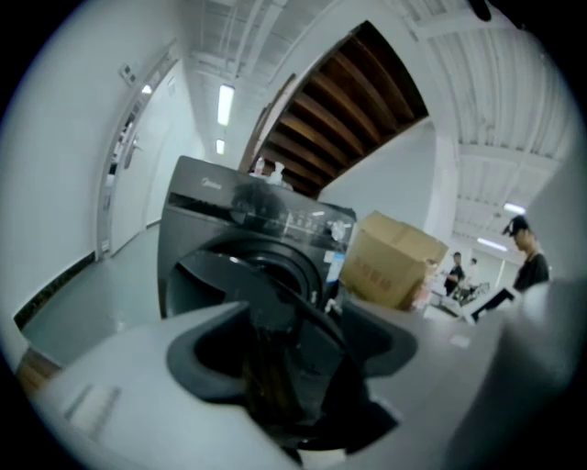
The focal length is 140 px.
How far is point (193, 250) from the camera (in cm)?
28.6
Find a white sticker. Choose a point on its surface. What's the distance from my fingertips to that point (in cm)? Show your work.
Where the fingertips would meet: pixel (304, 298), depth ≈ 11.0 cm
White sticker: pixel (337, 263), depth ≈ 48.5 cm
Ahead = object depth - fingertip depth = 48.5 - 11.0 = 37.5 cm
Right of the fingertips ≈ 14.7 cm
Down from the fingertips ≈ 5.3 cm
Distance = √(ahead² + right² + down²) = √(37.5² + 14.7² + 5.3²) = 40.6 cm
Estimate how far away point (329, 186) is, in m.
2.278
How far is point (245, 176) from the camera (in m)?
0.304
